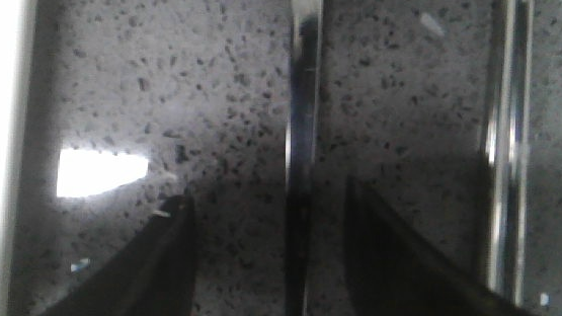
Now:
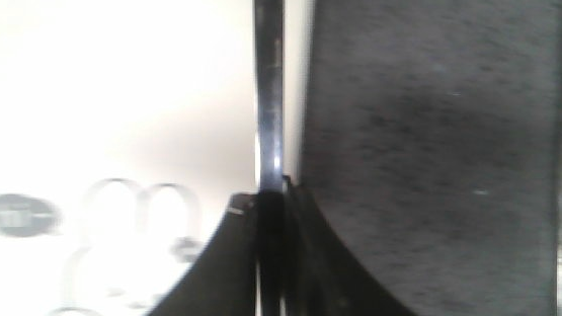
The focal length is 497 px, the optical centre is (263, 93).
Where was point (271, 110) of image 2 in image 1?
moved
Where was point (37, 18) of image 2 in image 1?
out of view
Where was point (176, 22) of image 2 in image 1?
out of view
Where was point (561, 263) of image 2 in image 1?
out of view
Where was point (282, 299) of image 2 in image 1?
on the gripper
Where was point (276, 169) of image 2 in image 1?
moved
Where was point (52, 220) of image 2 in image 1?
out of view
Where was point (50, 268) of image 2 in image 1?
out of view
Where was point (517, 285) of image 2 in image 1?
out of view
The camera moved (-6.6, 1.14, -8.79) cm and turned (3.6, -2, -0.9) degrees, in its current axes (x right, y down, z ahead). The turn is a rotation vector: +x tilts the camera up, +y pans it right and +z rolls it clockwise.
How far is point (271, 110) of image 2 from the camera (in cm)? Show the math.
Same point in image 1: it moved, so can't triangulate
Depth ≈ 11.9 cm
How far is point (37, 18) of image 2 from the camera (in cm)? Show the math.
Same point in image 1: out of view, so can't triangulate
Depth ≈ 21.2 cm
